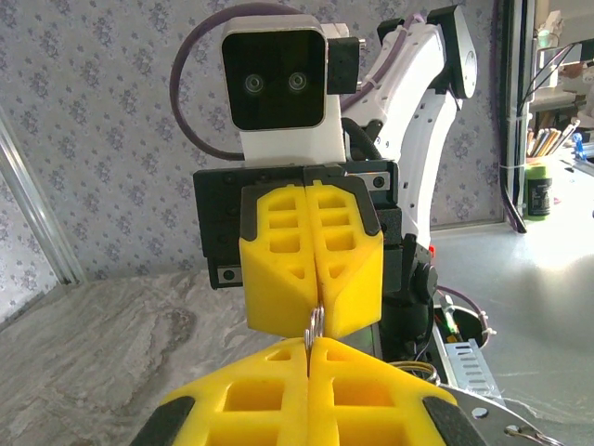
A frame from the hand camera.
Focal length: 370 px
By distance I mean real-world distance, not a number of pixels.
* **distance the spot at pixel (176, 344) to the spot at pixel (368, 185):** 49 cm
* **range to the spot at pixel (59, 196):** 84 cm
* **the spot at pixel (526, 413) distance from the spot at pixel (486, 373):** 6 cm
